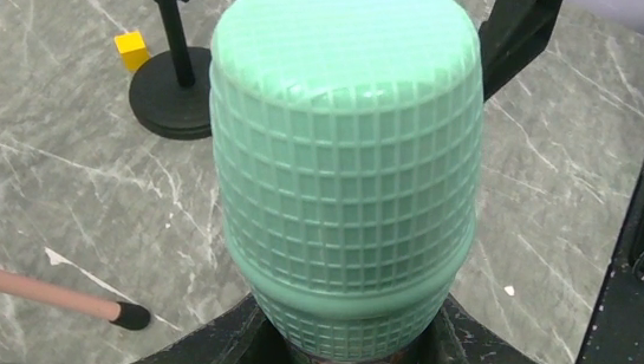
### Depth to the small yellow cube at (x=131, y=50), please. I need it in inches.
about 21.7 in

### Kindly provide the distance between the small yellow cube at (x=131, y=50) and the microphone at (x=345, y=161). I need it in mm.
about 539 mm

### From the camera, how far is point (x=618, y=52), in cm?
about 60.4 cm

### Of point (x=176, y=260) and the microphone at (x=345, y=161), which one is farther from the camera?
point (x=176, y=260)

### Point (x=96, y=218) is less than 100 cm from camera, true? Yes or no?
yes

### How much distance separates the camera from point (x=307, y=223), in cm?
about 7.0 cm

